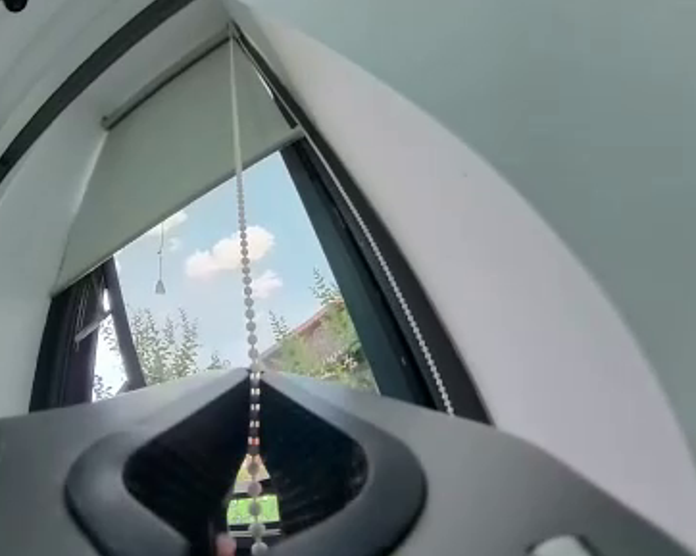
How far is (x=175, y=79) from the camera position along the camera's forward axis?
0.837 metres

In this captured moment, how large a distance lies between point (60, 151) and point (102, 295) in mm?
548

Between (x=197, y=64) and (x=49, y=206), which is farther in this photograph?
(x=197, y=64)

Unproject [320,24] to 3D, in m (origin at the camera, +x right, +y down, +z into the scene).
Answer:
(-0.008, -0.165, 0.149)

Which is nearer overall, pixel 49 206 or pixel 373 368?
pixel 373 368

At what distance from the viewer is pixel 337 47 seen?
12.7 centimetres

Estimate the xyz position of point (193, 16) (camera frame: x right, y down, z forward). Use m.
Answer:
(-0.537, -1.015, 0.737)

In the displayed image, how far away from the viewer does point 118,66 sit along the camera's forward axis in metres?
0.739

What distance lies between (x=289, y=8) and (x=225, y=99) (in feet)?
1.857

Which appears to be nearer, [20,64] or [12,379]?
[12,379]

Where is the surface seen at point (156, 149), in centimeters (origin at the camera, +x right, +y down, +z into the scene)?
(-52.0, -35.7, 63.4)

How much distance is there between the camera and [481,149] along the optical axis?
77 mm

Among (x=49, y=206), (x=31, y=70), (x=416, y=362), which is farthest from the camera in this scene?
(x=31, y=70)

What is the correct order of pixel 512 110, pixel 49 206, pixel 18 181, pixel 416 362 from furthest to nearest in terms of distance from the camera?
pixel 49 206
pixel 18 181
pixel 416 362
pixel 512 110

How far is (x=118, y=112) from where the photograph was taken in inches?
33.09

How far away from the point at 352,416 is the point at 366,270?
11.35 inches

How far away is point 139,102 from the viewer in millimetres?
852

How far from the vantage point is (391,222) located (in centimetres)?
28.7

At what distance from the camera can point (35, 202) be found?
1.570ft

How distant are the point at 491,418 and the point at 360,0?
32.7 centimetres

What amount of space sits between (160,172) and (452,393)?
722 millimetres

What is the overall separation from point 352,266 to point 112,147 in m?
1.035

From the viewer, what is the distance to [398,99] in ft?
0.330
